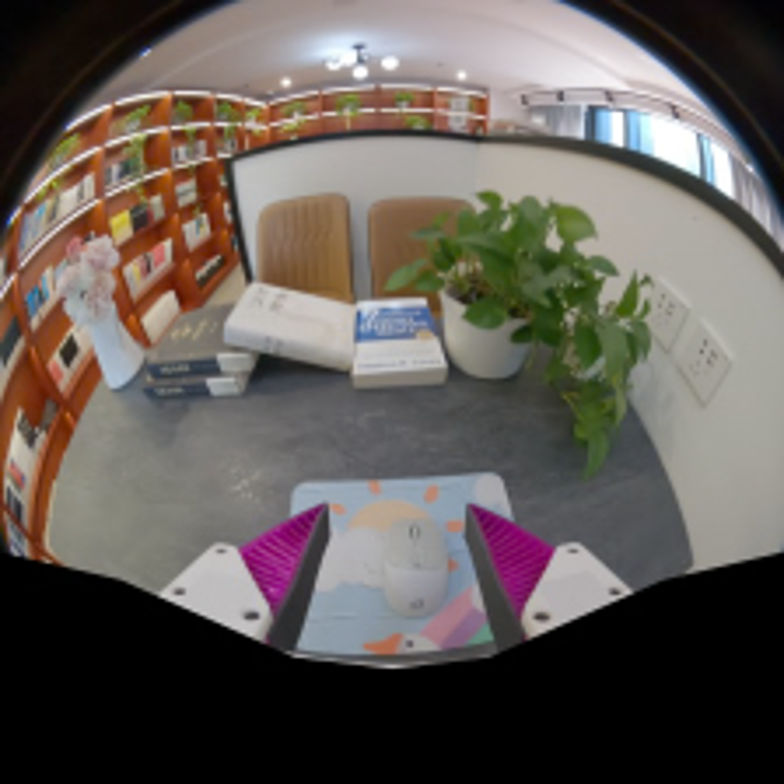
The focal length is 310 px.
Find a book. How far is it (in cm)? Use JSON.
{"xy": [397, 344], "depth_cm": 48.6}
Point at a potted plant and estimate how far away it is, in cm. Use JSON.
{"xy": [502, 281], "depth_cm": 26.7}
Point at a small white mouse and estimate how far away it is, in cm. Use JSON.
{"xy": [414, 554], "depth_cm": 25.8}
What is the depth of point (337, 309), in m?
0.54
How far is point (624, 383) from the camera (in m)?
0.30
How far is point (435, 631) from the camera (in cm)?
22.5
